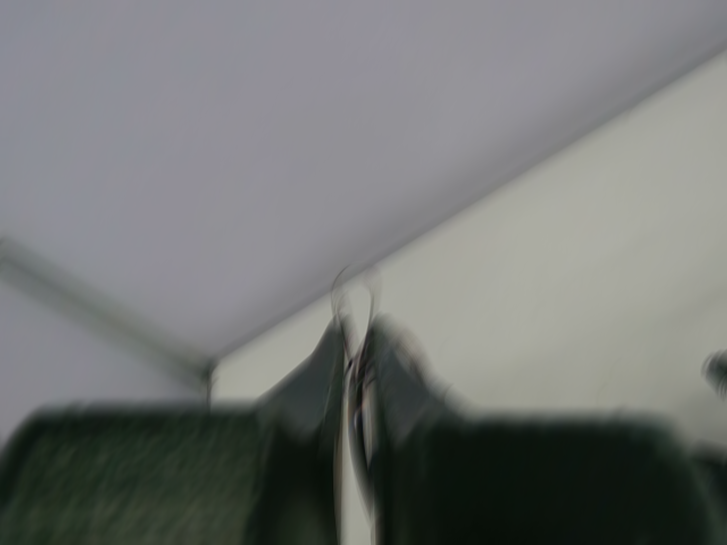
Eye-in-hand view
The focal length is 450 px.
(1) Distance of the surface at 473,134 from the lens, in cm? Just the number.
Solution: 58.3
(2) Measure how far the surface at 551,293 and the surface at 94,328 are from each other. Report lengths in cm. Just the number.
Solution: 59.7
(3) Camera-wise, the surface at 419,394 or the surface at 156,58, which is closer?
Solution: surface at 419,394
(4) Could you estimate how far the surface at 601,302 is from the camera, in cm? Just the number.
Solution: 44.2
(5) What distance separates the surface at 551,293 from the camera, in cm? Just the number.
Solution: 47.8
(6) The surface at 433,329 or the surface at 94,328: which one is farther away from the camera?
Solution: surface at 94,328
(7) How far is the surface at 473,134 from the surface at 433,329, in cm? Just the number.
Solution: 26.2
